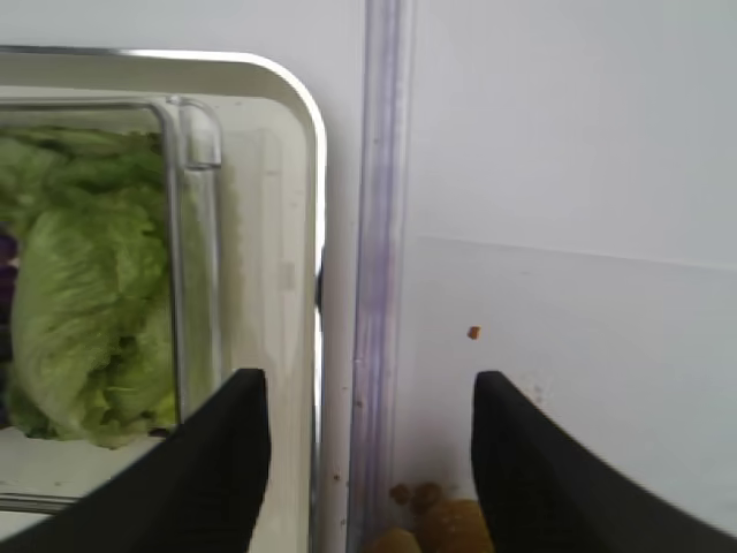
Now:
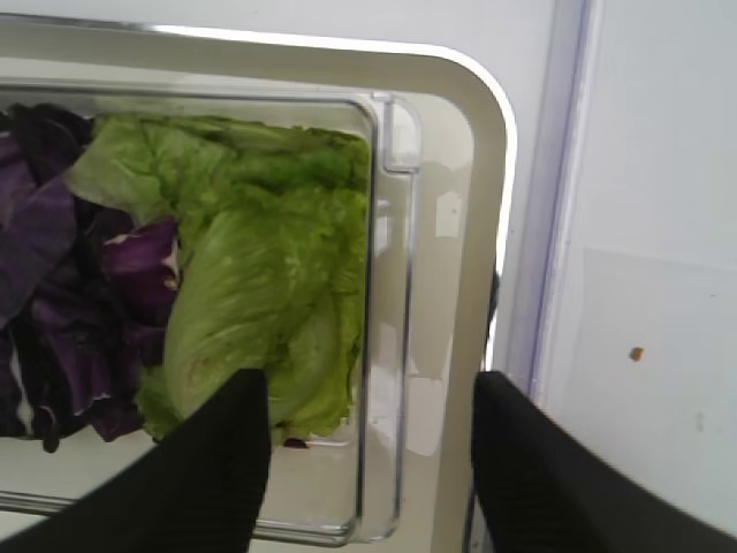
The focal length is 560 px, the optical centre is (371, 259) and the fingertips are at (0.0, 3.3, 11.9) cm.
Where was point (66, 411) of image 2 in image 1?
out of view
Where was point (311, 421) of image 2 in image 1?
[172, 409]
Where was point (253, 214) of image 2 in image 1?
[78, 214]
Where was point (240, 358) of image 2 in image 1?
[83, 352]
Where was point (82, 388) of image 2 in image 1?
out of view
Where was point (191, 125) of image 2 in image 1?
[27, 134]
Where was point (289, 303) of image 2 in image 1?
[122, 296]
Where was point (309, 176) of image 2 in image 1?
[137, 177]
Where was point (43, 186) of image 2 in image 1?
out of view
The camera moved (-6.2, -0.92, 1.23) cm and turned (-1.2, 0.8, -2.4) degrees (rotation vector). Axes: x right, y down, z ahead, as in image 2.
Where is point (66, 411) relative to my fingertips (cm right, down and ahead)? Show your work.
In image 1: out of view, so can't triangulate
Depth ≈ 20.7 cm
Right of the camera ≈ -11.1 cm
Down from the camera ≈ 5.6 cm
Offset = (right, down, depth) − fingertips = (-11.1, 5.6, 20.7) − (0.0, 3.3, 11.9) = (-11.1, 2.3, 8.8) cm
Between the fingers? no
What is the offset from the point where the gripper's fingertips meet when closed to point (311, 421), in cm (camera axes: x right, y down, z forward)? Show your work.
In image 1: (172, 409)
Lens distortion: small
Corrected for the turn = (172, 409) rotated by (1.2, -0.8, 2.4) degrees = (158, 389)
Parallax in x = 158 − 311 = -153 px
Pixels from centre = 158 − 371 = -213 px
Depth = (focal length × move right − pixels from centre × move ahead) / parallax = (560 × (-6.2) − (-213) × 1.23) / (-153) = (-3472 − (-261.99)) / (-153) = -3210.01 / (-153) = 21.0 cm
Right of the camera = (x − centre x) × depth / focal length = (311 − 371) × 21.0 / 560 = -2.2 cm
Down from the camera = (y − centre y) × depth / focal length = (421 − 259) × 21.0 / 560 = 6.1 cm
Offset = (right, down, depth) − fingertips = (-2.2, 6.1, 21.0) − (0.0, 3.3, 11.9) = (-2.2, 2.8, 9.1) cm
Between the fingers? no
